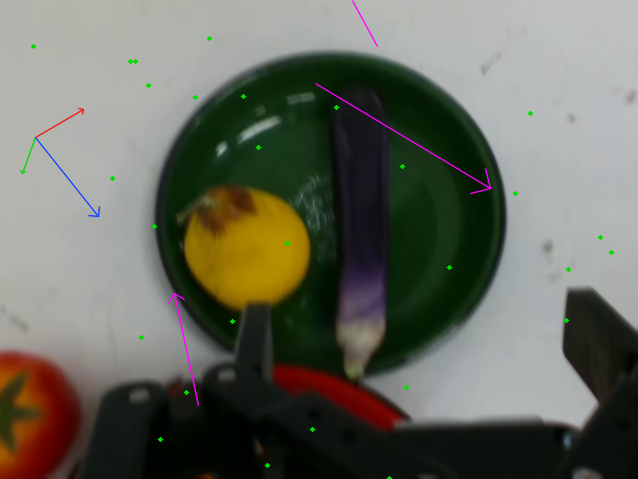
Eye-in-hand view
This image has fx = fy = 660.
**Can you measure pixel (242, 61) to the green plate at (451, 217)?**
19.3 centimetres

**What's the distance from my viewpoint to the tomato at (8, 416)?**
34.9 centimetres

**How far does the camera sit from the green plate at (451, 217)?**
44.3 centimetres

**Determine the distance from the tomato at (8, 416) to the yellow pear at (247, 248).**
15.2 centimetres

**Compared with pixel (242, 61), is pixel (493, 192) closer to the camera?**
yes

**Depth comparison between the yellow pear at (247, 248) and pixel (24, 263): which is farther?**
pixel (24, 263)

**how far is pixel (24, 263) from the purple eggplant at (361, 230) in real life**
22.4 centimetres

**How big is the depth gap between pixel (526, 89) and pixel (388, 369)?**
9.5 centimetres

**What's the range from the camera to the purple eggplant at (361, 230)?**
40.9 centimetres

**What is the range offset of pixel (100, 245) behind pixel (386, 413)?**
7.8 centimetres

